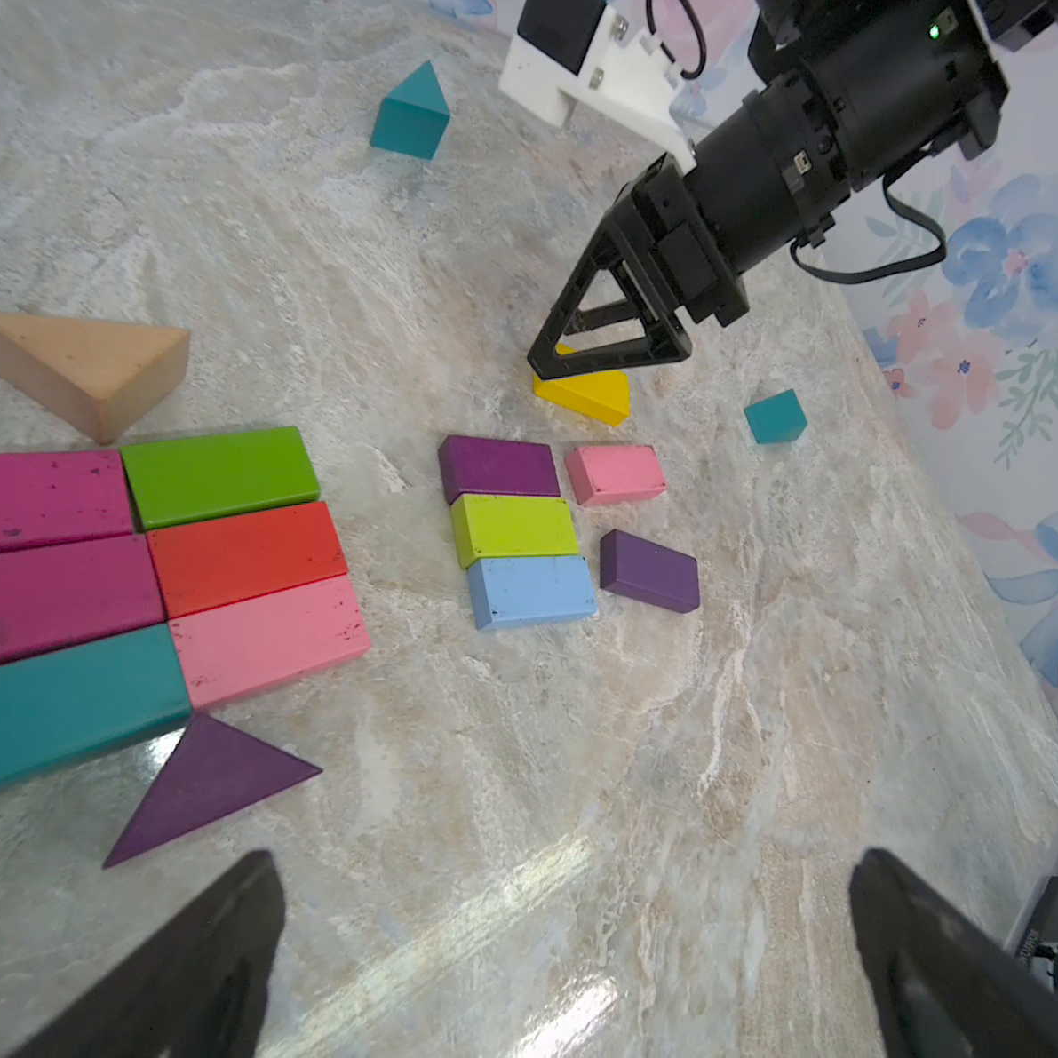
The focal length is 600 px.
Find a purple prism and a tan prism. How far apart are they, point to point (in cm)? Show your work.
Purple prism: at (202, 785), depth ≈ 17.1 cm
Tan prism: at (87, 366), depth ≈ 19.3 cm
Gap across the image ≈ 12.9 cm
Depth gap = 19.3 - 17.1 = 2.2 cm
Distance = √(gap across the image² + depth gap²) = √(12.9² + 2.2²) = 13.1 cm
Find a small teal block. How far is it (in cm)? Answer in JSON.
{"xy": [775, 417], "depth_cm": 45.9}
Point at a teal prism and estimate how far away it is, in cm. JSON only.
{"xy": [411, 117], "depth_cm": 33.6}
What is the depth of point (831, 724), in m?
0.386
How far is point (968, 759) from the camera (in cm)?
46.6
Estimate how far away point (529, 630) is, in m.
0.286
